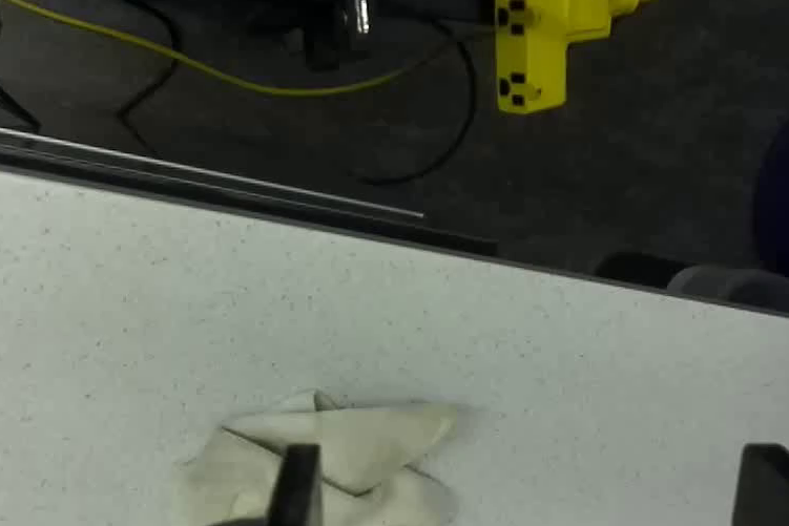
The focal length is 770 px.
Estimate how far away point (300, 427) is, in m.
0.437
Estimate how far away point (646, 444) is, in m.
0.537
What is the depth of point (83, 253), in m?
0.404
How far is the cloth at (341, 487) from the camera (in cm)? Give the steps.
True size ≈ 16.9 cm
Opposite edges: (180, 471), (445, 498)
Apparent size = √((445 - 180)² + (498 - 471)²) = 266 px
Depth = focal length · true size / apparent size = 770 · 16.9 / 266 = 48.9 cm
